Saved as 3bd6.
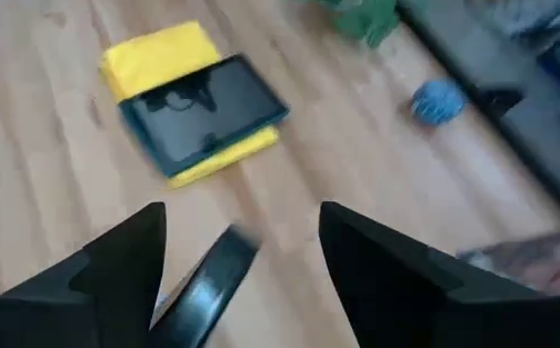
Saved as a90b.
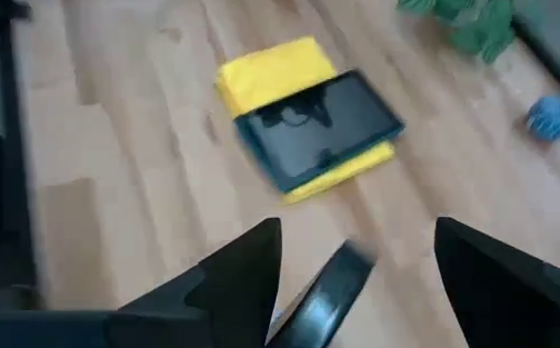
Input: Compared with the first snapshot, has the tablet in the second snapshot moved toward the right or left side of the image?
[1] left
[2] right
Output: [2]
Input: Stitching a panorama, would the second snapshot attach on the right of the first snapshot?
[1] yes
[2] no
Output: [2]
